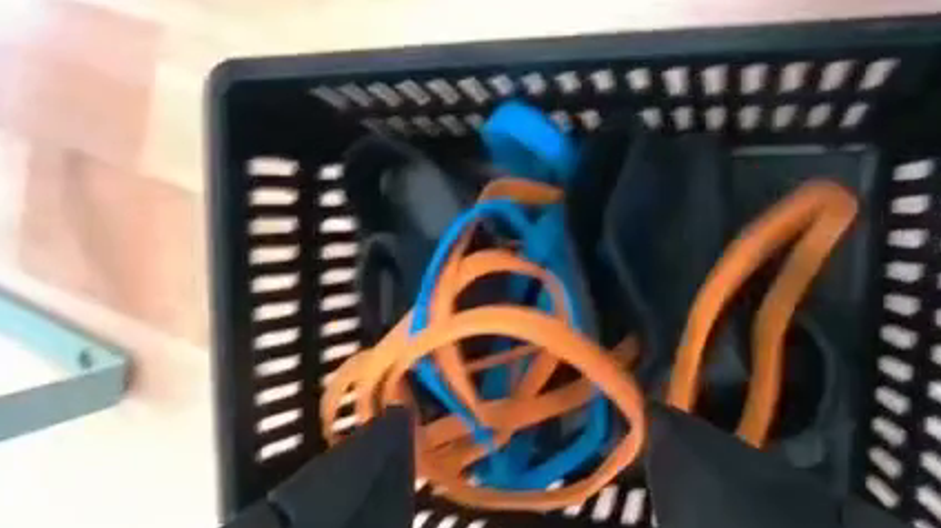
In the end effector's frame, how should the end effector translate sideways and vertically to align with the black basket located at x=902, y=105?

It's 7.1 cm to the right and 4.5 cm up in the gripper's frame.

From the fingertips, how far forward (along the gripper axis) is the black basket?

Close to 4.6 cm.

